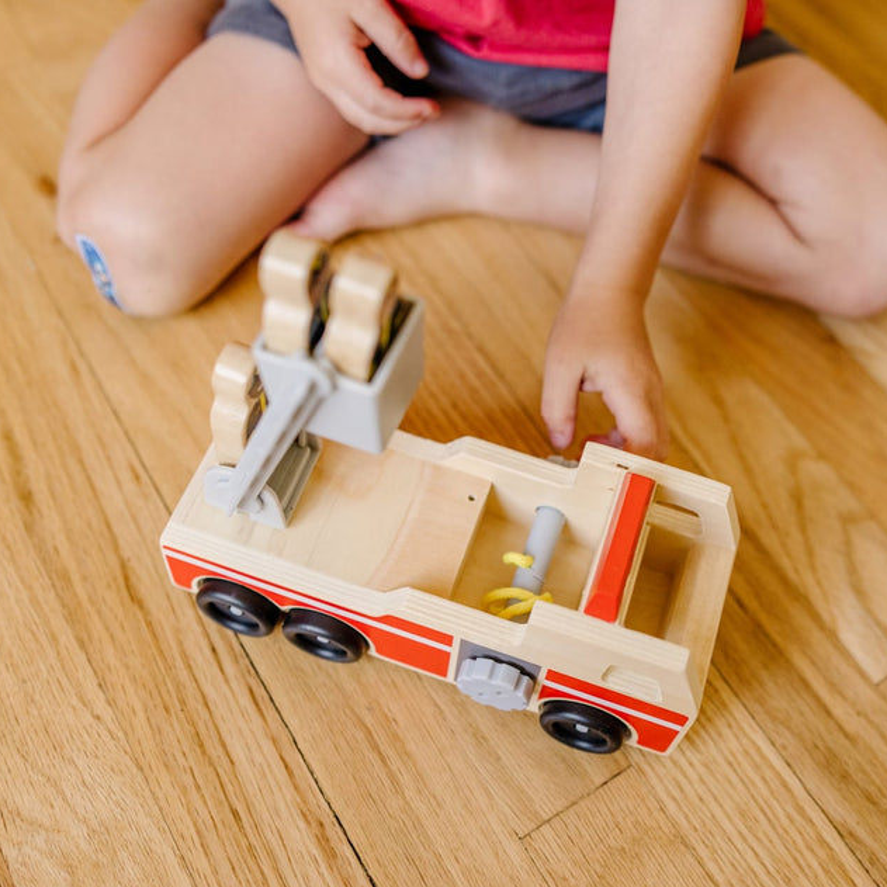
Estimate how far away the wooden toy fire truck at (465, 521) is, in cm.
55.4
